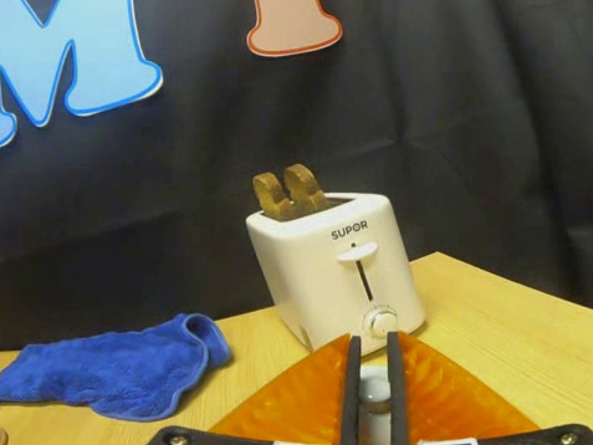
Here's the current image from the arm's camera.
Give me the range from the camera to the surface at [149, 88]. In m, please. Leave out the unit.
0.503
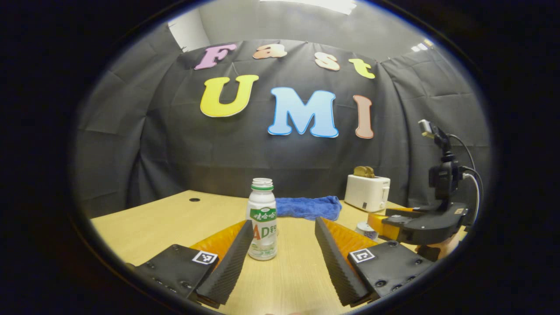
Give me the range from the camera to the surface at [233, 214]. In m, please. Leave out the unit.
0.501
